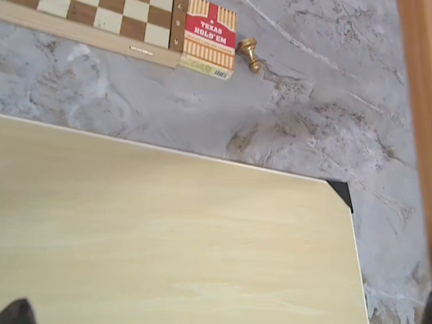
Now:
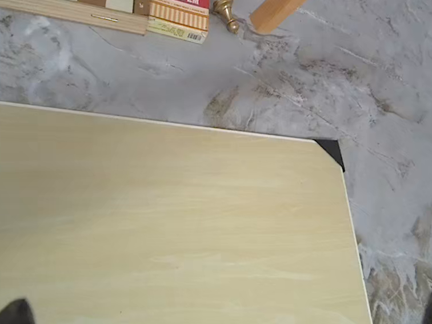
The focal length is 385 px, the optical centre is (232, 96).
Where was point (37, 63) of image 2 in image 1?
[77, 89]
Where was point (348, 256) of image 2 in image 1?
[354, 295]
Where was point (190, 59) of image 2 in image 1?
[215, 94]
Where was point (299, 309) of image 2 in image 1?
out of view
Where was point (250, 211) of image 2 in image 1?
[265, 245]
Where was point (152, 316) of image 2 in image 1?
out of view
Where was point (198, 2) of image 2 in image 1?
[225, 42]
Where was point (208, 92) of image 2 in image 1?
[230, 127]
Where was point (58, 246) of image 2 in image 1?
[91, 267]
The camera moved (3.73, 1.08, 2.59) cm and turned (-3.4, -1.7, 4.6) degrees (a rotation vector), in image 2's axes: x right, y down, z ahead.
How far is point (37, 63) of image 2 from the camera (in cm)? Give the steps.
In image 1: (77, 89)
Lens distortion: small
With the camera's turn undone = (77, 89) rotated by (3.4, 1.7, -4.6) degrees = (89, 78)
Parallax in x = 89 - 37 = 52 px
Pixels from centre = 89 - 232 = -143 px
Depth = (focal length · move right - pixels from centre · move ahead) / parallax = (385 · 3.73 - (-143) · 2.59) / 52 = (1436.05 - (-370.37)) / 52 = 1806.42 / 52 = 34.7 cm
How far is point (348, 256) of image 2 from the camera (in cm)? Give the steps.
In image 1: (354, 295)
Lens distortion: small, but non-square pixels can throw off triangulation
Estimated depth ≈ 36.7 cm
